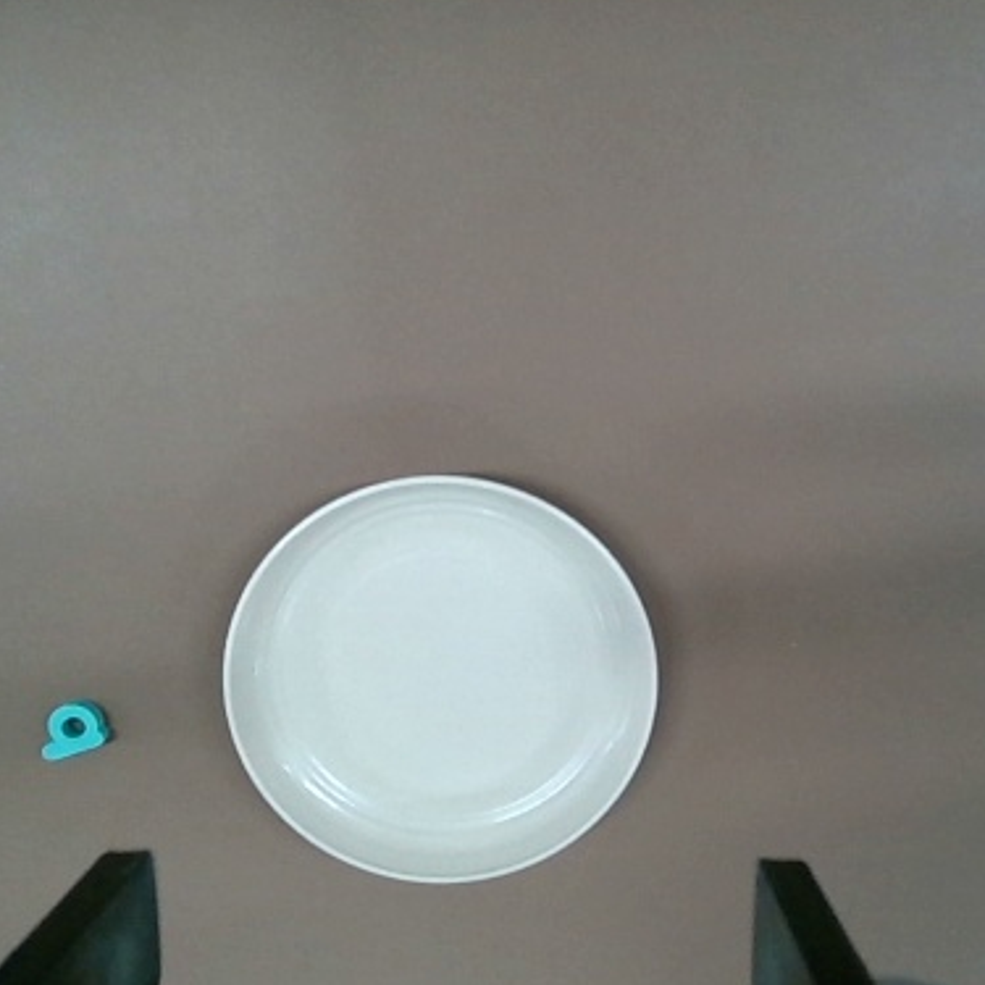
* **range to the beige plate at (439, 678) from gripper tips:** 13 inches.
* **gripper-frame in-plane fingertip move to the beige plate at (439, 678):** Left 1 inch, then down 2 inches.
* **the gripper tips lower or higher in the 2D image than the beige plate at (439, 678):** Lower.
